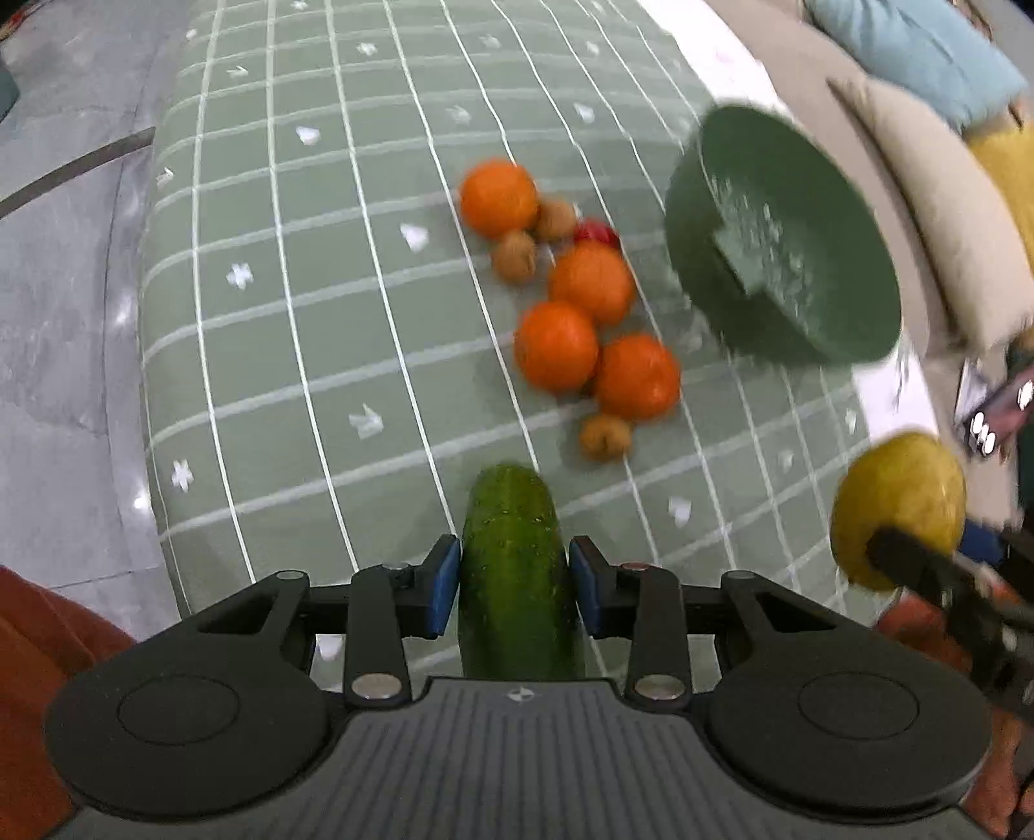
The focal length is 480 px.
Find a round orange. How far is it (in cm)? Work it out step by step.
Location: (554, 339)
Edge pixels: (556, 302), (556, 393)
Apparent span = 393 − 302 = 91 px
Physical span ≈ 4.4 cm
Distance = focal length × physical span / apparent span = 480 × 4.4 / 91 = 23.2 cm
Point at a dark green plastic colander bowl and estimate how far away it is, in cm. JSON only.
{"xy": [777, 249], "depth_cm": 33.0}
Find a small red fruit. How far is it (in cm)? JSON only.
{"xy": [590, 229], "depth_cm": 25.1}
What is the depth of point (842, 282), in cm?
30.1
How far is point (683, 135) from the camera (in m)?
0.325
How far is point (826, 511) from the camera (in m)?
0.299
